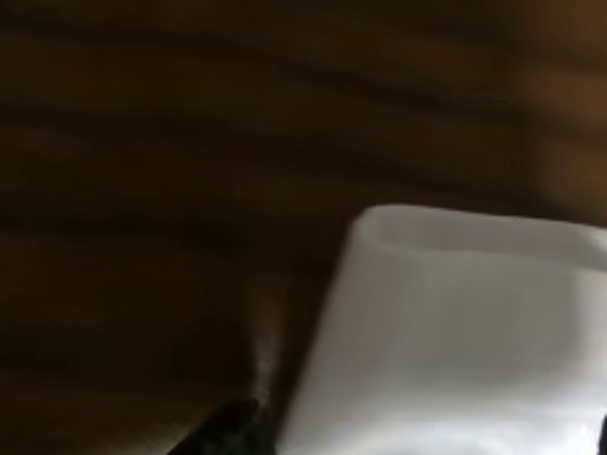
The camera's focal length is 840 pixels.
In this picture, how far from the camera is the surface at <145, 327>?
0.103 m
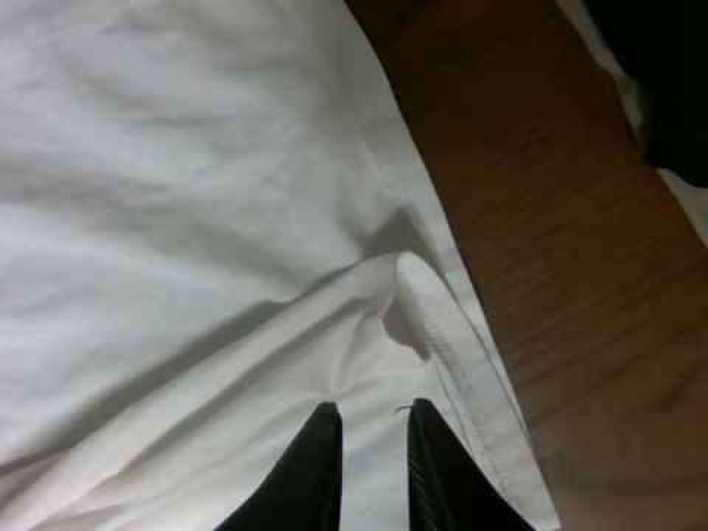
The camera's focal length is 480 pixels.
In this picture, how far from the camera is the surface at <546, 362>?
0.197 m
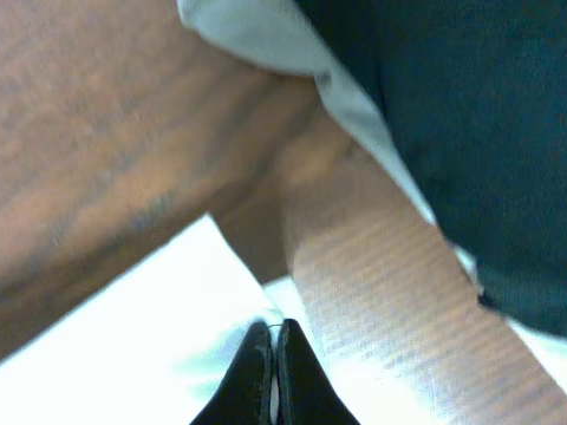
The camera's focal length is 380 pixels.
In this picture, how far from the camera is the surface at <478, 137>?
0.131 m
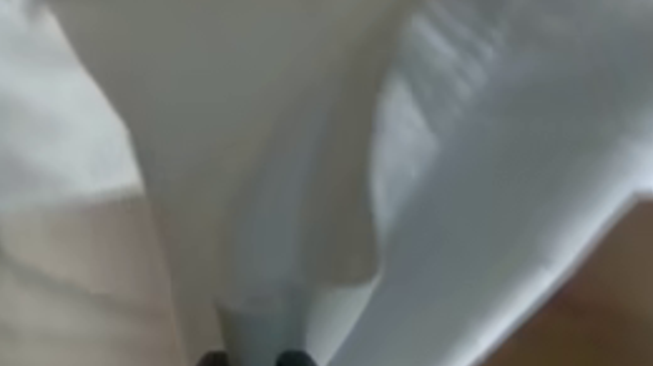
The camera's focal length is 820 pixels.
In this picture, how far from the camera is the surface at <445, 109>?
0.275 m
